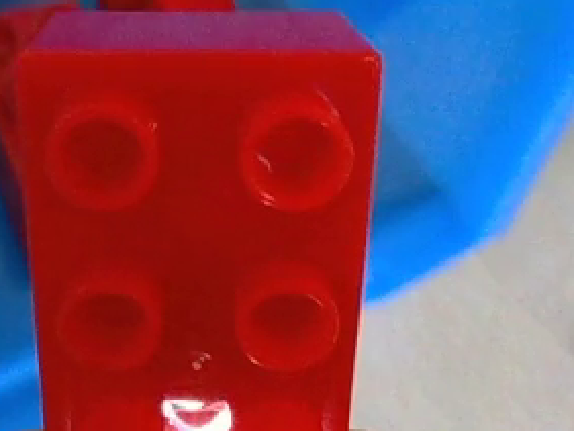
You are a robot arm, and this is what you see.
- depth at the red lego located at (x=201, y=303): 7.3 cm
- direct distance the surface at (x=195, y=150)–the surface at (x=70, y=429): 3.1 cm
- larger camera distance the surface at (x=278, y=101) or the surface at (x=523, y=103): the surface at (x=523, y=103)
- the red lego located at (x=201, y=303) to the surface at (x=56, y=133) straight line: 2.1 cm
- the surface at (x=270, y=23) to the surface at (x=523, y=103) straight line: 10.7 cm
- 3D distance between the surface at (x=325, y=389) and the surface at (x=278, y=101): 2.9 cm
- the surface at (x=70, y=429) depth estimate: 7.8 cm
